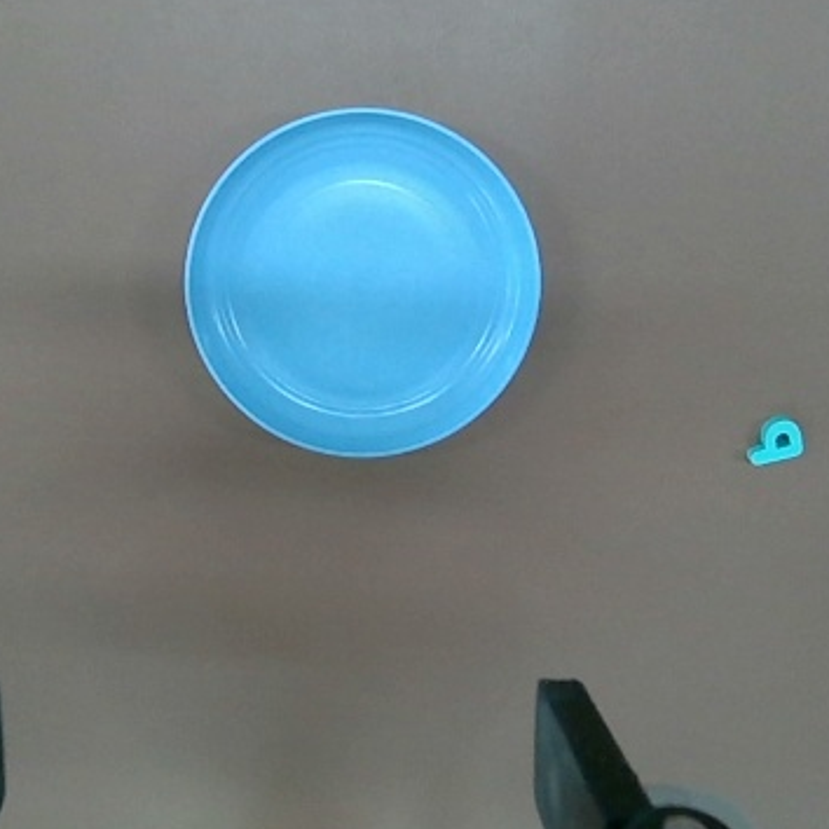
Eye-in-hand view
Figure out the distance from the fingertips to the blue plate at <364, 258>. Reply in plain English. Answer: Distance is 0.375 metres.
